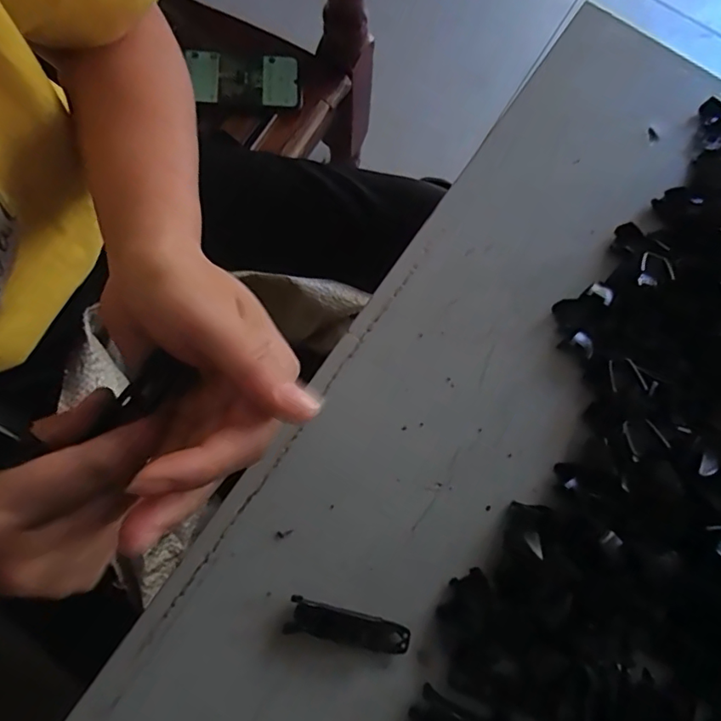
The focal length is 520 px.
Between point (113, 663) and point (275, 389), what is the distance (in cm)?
19.5

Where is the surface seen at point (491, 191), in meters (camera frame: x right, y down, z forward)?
(0.086, -0.111, 0.343)

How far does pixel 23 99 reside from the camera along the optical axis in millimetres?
254

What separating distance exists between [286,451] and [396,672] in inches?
5.12

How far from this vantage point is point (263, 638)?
0.28 m

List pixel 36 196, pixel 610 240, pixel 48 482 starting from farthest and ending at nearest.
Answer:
pixel 610 240
pixel 36 196
pixel 48 482

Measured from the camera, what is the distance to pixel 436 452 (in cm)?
30.4

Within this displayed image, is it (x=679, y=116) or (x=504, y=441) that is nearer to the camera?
(x=504, y=441)

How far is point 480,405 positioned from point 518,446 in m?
0.03

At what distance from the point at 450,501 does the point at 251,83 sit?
1.849 feet

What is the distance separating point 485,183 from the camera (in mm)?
344

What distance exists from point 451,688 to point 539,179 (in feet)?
1.01

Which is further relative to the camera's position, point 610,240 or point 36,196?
point 610,240

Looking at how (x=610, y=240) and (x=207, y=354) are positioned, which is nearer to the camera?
(x=207, y=354)

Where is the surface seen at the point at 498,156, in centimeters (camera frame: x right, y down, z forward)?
(9.2, -13.5, 34.7)

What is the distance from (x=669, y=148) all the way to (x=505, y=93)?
108.2 cm

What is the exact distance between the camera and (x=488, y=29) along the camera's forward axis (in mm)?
1292

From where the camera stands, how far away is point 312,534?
0.29 metres

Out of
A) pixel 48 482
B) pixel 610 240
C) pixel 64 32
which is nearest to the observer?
pixel 48 482

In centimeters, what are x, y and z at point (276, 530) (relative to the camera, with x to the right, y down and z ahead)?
(-4.6, 9.4, 28.9)

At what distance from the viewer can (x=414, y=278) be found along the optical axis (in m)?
0.33

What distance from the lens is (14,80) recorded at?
9.61 inches

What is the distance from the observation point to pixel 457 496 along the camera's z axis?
29.8 centimetres
